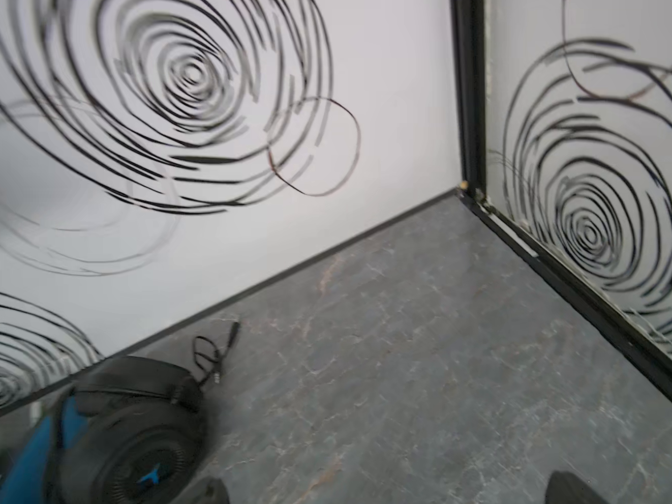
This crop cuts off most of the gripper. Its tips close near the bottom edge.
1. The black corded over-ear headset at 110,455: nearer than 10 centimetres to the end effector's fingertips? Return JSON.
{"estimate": false}
